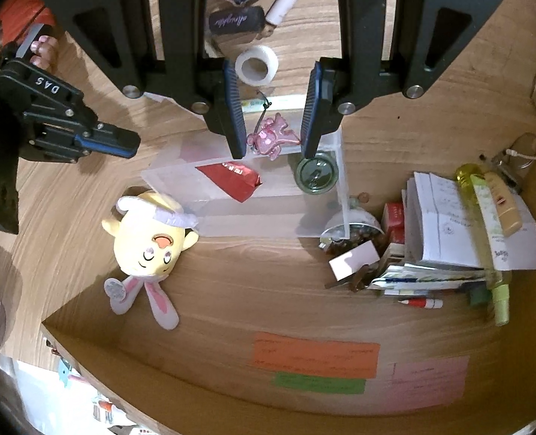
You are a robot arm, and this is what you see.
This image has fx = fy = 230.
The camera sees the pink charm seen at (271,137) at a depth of 123mm.
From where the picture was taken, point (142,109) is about 268mm away.
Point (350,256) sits 322mm from the camera.
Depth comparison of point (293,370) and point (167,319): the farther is point (167,319).
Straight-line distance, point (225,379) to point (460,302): 434mm.
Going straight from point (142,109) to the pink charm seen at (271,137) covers 258mm.
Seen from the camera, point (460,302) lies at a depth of 278mm.
